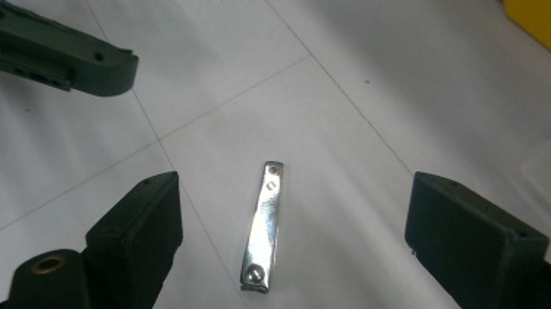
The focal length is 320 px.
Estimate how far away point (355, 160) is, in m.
0.148
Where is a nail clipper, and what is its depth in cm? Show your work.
Pixel: (264, 226)
Opposite edges: (252, 291), (278, 163)
Span in the image = sqrt((278 - 252)^2 + (291 - 163)^2) = 131 px
Actual span: about 5.7 cm
Depth = focal length * actual span / span in the image = 320 * 5.7 / 131 = 13.9 cm
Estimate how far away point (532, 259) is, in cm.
6.4
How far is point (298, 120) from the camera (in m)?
0.158
